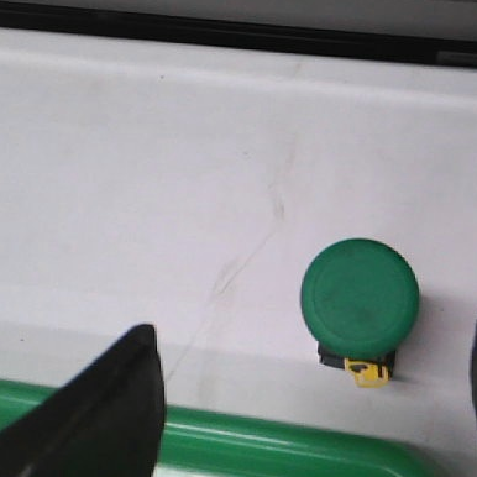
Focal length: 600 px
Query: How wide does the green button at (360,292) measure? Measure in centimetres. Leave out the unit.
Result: 3.5
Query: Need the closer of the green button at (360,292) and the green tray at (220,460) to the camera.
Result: green button
